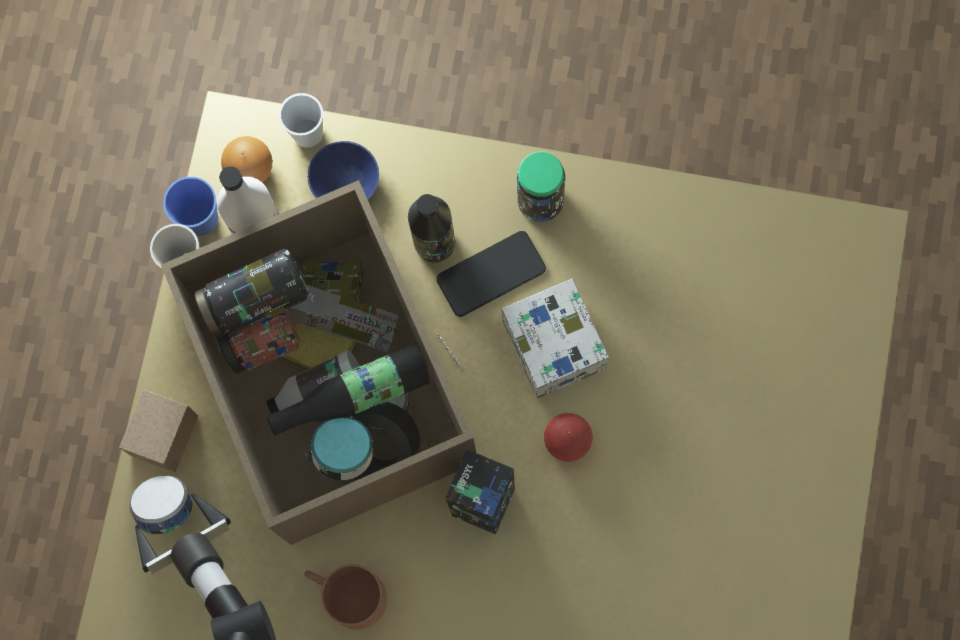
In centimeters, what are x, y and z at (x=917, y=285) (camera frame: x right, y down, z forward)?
(82.4, -6.5, 323.0)

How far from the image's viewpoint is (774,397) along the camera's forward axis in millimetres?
2539

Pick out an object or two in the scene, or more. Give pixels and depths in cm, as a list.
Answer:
- bowl (342,168): 263.8 cm
- cup (302,119): 265.3 cm

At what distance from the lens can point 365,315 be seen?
249.9 cm

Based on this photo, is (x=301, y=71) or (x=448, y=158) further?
(x=301, y=71)

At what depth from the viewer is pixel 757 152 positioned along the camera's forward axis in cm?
330.0

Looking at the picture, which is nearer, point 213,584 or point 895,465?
point 213,584

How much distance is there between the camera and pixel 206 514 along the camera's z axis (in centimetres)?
242.0

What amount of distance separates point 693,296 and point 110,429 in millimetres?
1218

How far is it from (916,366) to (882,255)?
0.669m

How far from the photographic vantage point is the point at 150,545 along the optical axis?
2.400m

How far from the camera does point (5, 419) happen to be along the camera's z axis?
3.221 m

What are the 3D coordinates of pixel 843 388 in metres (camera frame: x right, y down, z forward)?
(0.538, 0.101, 2.539)

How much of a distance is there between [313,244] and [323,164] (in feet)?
0.489

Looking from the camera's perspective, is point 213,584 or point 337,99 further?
point 337,99

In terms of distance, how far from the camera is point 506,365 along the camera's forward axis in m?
2.562

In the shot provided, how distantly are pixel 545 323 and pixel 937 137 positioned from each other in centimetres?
117.8

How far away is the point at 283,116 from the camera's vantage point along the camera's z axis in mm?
2590
